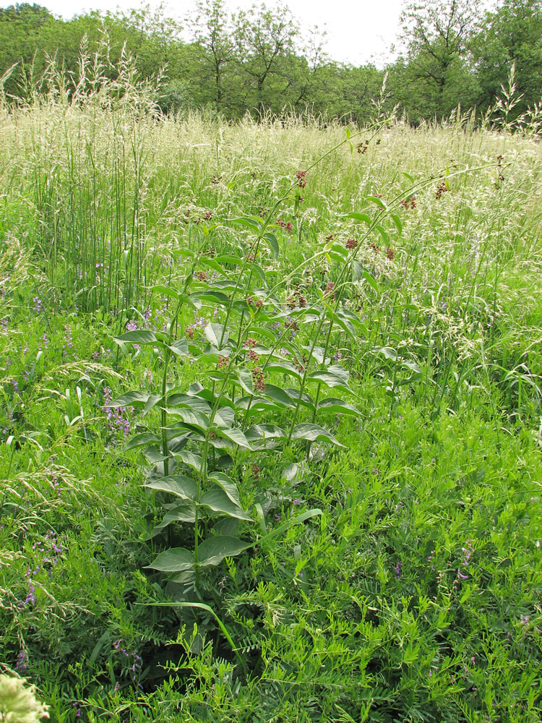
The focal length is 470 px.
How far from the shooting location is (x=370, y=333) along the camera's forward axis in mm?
3188

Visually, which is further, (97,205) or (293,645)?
(97,205)

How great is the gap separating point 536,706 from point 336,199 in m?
4.04

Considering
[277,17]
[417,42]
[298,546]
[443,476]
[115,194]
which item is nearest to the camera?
[298,546]

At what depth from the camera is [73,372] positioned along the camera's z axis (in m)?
2.67

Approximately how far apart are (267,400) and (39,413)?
1279 millimetres

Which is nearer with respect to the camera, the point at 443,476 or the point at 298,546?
the point at 298,546

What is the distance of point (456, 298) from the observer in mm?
2822

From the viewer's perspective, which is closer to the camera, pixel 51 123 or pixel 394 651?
pixel 394 651

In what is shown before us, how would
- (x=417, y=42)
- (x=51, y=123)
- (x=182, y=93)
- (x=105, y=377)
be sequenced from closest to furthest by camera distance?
(x=105, y=377) < (x=51, y=123) < (x=182, y=93) < (x=417, y=42)

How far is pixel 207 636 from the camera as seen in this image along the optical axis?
1.42m

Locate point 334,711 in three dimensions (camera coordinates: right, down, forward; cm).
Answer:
(17, 92, 122)

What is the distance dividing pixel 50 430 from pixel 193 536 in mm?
1090

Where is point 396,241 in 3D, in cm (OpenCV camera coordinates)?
(99, -94, 367)

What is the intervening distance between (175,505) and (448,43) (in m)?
43.6

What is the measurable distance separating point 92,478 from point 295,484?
74 centimetres

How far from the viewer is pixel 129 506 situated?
1.67 m

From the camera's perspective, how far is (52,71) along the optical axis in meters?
3.91

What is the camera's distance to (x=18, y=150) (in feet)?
13.6

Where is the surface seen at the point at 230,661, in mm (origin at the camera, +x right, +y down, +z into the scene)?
(-117, 878, 1362)

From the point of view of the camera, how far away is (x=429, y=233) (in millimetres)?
3080

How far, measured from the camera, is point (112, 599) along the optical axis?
1.45 m

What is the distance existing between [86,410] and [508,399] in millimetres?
2448
